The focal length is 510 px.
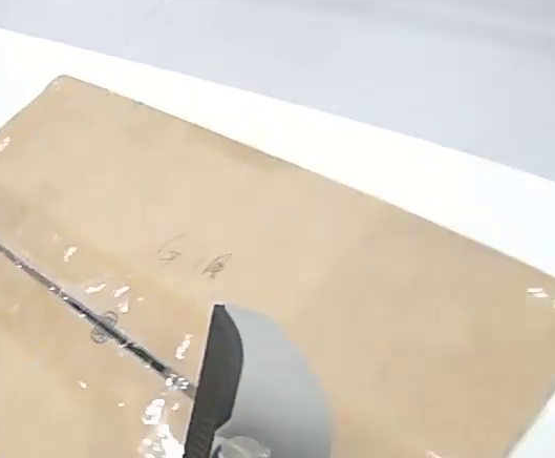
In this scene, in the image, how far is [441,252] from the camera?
233mm

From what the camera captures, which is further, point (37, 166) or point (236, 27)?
point (236, 27)

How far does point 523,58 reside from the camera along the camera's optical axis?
4.705ft

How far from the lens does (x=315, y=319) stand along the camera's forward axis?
21.7 centimetres

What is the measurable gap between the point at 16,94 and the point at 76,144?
37.3 cm

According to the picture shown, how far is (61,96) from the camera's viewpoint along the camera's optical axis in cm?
31.6

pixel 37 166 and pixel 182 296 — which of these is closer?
pixel 182 296

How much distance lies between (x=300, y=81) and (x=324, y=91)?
7.3cm

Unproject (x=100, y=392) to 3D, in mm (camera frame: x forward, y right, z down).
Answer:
(201, -73, 72)

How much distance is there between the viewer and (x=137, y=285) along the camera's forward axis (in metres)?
0.231

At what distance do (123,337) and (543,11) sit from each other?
5.164 feet

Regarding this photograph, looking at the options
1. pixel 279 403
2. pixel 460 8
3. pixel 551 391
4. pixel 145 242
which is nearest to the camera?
pixel 279 403

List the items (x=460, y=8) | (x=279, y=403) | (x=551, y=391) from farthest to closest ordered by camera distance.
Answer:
(x=460, y=8), (x=551, y=391), (x=279, y=403)

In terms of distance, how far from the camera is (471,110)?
1351 mm

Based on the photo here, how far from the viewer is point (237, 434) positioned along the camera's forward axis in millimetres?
87

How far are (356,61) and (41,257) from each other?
133.9 cm

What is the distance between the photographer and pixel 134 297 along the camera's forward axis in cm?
22.8

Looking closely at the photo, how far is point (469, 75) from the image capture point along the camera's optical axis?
1416mm

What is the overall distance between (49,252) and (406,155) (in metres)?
0.315

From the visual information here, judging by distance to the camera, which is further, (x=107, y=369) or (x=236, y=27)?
(x=236, y=27)

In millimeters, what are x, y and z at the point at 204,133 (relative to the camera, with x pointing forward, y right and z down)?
(283, -38, -47)

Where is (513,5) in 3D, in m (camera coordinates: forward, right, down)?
(1.538, 0.562, -0.527)

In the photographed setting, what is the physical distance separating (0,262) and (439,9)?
152.1cm
